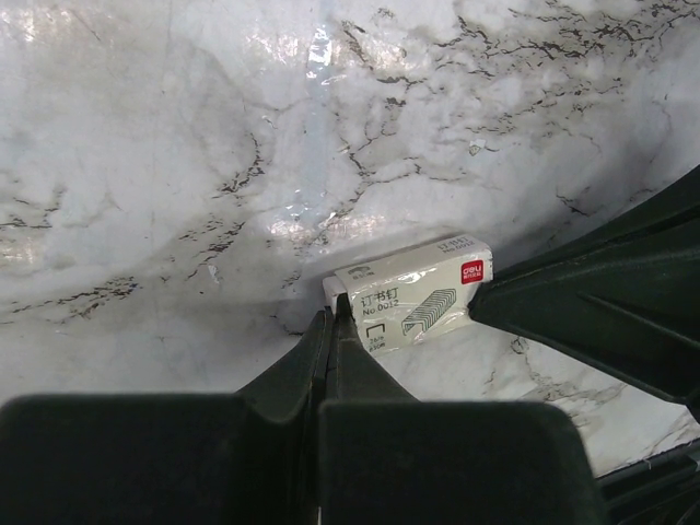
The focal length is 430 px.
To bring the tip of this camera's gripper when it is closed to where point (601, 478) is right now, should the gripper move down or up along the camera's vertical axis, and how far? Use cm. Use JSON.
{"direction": "down", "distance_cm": 12.7}

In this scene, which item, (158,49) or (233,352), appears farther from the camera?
(233,352)

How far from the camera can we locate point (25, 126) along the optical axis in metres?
0.102

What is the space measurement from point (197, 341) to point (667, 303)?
0.513 feet

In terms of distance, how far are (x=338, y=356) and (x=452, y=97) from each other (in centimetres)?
9.8

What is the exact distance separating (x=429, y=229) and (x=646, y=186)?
0.122 meters

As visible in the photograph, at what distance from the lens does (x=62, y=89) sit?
0.337 ft

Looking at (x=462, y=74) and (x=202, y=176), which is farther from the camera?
(x=462, y=74)

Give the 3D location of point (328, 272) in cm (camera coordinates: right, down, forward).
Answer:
(-0.9, 0.2, 15.0)

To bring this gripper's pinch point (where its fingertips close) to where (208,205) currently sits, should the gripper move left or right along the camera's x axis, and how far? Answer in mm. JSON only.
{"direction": "left", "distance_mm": 36}

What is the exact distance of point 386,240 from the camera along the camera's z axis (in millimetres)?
155

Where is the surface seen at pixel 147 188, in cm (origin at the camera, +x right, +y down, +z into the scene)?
(-5.7, -2.2, 11.8)

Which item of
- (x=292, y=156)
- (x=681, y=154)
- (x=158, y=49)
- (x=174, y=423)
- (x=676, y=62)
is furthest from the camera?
(x=681, y=154)

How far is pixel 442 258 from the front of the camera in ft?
0.489

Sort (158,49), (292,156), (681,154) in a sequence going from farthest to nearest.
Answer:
1. (681,154)
2. (292,156)
3. (158,49)

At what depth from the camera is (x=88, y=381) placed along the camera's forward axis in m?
0.130

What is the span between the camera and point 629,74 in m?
0.173

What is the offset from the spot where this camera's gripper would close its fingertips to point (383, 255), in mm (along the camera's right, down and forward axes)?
(17, -23, 8)

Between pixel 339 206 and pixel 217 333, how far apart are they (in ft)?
0.192

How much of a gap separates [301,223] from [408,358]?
7.8 centimetres

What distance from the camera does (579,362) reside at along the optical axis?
23.3cm

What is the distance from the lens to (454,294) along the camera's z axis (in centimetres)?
15.4

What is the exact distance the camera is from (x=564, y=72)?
16.0cm

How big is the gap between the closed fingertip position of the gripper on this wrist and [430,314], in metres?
0.034

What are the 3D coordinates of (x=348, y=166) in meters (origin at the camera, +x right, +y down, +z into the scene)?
(-0.002, -0.033, 0.139)

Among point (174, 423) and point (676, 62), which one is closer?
point (174, 423)

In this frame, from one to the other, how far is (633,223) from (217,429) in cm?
15.7
